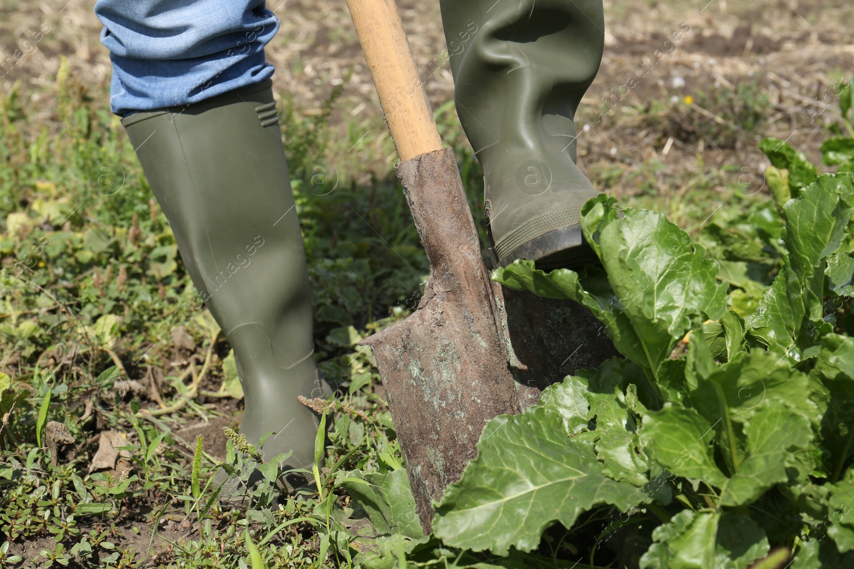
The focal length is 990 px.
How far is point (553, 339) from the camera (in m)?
0.883
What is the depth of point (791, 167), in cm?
105.2
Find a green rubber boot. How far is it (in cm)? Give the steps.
Location: (242, 255)
Edges: (204, 102), (300, 483)
Size in pixels = sqrt((300 - 204)**2 + (483 - 102)**2) = 393 px
Real size ~ 35.6 cm
Distance from the camera = focal length * real size / size in pixels = 990 * 35.6 / 393 = 89.7 cm
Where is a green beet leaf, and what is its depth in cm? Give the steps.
Location: (634, 281)
Edges: (499, 269), (724, 310)
Size in pixels = sqrt((724 - 499)**2 + (310 - 269)**2) = 229 px
Real size ~ 17.3 cm
Distance from the camera = focal length * real size / size in pixels = 990 * 17.3 / 229 = 74.8 cm
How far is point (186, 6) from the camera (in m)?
0.831
